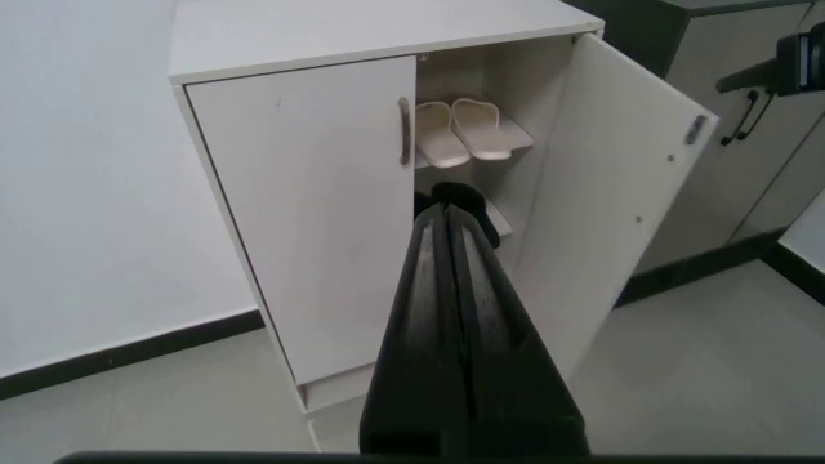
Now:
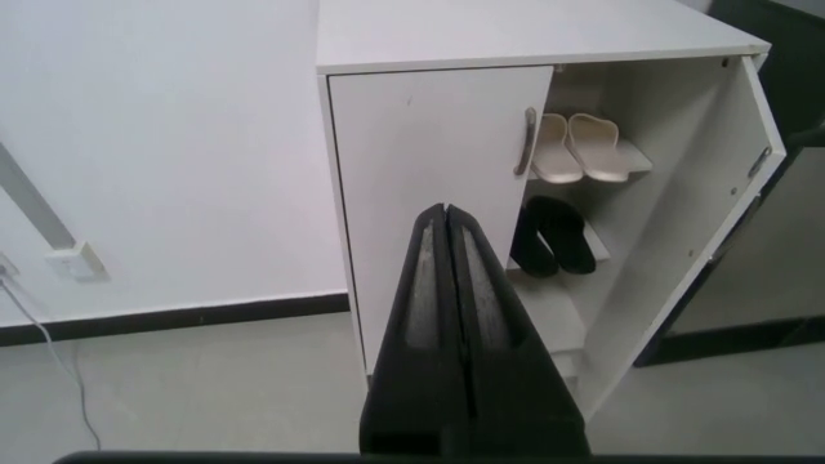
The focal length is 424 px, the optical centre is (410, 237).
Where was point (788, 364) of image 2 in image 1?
[679, 301]
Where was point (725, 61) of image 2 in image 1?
[573, 38]
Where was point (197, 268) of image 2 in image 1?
[96, 307]
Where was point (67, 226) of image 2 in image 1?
out of view
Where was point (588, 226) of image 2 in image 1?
[490, 204]
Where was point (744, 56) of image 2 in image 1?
[586, 32]
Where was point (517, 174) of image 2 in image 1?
[403, 164]
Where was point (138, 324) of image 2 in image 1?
[34, 380]
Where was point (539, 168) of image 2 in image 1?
[428, 155]
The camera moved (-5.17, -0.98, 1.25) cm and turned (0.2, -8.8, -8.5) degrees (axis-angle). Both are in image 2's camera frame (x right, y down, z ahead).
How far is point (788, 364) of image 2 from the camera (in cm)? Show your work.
Same point in image 1: (679, 301)
Lens distortion: small
Without the rotation = (679, 301) rotated by (-0.2, 8.8, 8.5) degrees = (766, 359)
Shift in x = 766 - 788 = -22 px
Pixels from centre = 766 - 410 = 356 px
Depth = (focal length * move right - pixels from centre * move ahead) / shift = (424 * (-5.17) - 356 * 1.25) / (-22) = (-2192.08 - 445) / (-22) = -2637.08 / (-22) = 119.9 cm
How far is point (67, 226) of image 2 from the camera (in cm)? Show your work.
Same point in image 1: out of view, so can't triangulate
Depth by eye ≈ 92.7 cm
